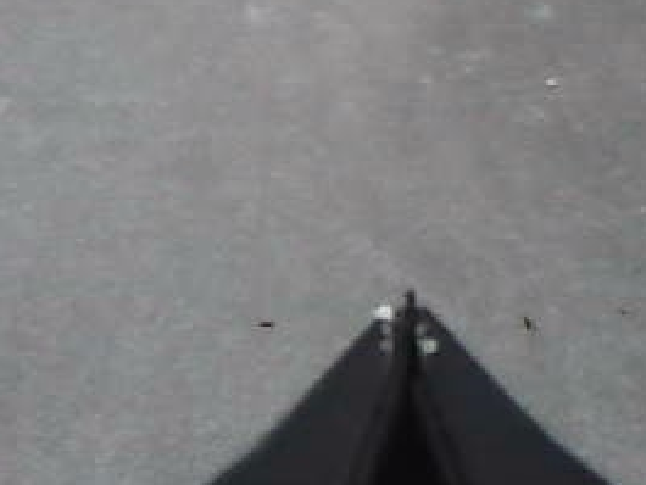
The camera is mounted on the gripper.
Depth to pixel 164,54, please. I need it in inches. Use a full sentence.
In this image, the depth of pixel 164,54 is roughly 17.2 inches.
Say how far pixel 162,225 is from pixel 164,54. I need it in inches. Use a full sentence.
Pixel 162,225 and pixel 164,54 are 4.4 inches apart.
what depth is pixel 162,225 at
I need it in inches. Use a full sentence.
From the lens, pixel 162,225 is about 13.7 inches away.
